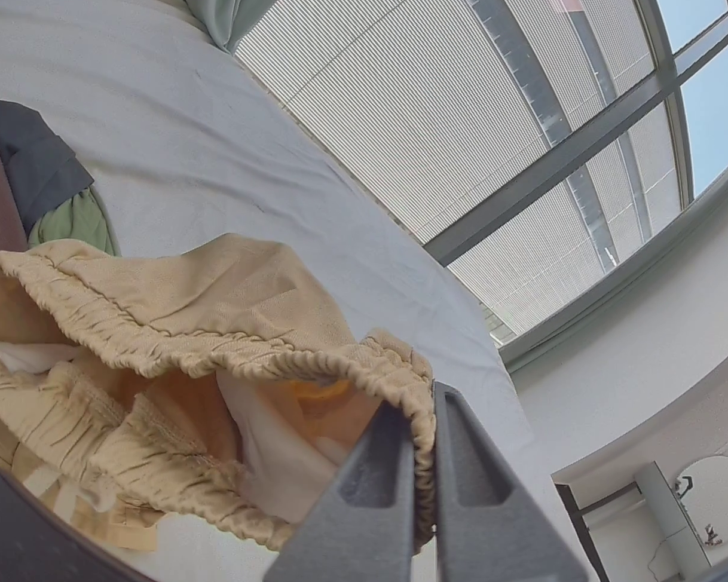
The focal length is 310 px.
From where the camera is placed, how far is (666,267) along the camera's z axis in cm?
146.2

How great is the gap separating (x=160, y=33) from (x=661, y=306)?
265.3 centimetres

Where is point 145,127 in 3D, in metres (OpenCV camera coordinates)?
(-0.362, -0.238, 0.405)

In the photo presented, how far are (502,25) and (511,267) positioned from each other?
1.229m

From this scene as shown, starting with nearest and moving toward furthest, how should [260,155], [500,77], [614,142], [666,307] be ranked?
[260,155] < [500,77] < [614,142] < [666,307]

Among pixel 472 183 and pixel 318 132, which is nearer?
pixel 318 132

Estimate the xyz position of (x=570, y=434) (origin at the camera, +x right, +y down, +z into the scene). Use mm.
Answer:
(1202, 938, 1594)

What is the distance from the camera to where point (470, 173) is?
1325 millimetres

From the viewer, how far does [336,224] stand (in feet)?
2.687

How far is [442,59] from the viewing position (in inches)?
37.42

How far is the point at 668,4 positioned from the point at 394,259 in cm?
193.0

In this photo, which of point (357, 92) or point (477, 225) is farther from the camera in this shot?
point (477, 225)

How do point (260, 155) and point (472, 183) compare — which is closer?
point (260, 155)

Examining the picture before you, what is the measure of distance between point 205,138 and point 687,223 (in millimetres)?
2516

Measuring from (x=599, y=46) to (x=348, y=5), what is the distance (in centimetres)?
116.3

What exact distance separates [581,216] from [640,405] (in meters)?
1.188

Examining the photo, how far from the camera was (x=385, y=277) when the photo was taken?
0.885 metres

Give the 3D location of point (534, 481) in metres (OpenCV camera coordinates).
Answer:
(0.486, 0.610, 0.808)

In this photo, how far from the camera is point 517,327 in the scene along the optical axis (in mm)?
1959

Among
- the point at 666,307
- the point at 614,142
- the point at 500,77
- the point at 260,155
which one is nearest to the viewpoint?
the point at 260,155

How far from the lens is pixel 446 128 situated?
1.164 metres

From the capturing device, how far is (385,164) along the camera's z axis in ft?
4.140

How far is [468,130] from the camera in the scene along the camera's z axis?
1173mm
